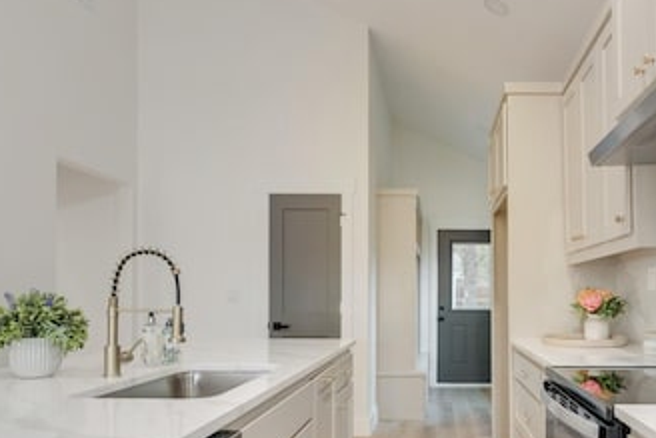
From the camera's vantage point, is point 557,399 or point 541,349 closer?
point 557,399

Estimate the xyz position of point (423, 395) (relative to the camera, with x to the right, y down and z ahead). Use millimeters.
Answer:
(896, 1654, 4674)

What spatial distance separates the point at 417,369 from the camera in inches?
194

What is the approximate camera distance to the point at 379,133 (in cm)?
560

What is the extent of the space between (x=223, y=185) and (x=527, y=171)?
2.70 m

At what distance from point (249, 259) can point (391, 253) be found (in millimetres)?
1393

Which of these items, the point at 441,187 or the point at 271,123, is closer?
the point at 271,123

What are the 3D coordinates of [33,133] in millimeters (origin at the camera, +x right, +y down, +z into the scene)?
(-1778, -494, 3856)

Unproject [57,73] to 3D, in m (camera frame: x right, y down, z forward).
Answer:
(-1.73, -0.93, 4.12)

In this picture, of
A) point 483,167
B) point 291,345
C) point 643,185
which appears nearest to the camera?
point 643,185

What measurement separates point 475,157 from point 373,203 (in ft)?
8.30

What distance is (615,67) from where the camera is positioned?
1.88 metres

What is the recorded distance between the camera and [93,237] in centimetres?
479

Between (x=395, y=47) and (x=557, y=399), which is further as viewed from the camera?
(x=395, y=47)

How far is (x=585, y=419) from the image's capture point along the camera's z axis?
1224mm

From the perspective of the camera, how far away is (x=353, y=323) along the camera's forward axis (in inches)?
172

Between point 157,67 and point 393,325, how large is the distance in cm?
304

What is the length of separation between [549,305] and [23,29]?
142 inches

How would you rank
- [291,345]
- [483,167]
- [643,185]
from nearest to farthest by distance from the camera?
[643,185]
[291,345]
[483,167]

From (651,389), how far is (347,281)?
10.6 feet

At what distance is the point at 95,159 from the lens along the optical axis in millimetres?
4408

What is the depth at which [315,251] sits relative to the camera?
4.52 meters

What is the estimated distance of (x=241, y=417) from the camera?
1305mm
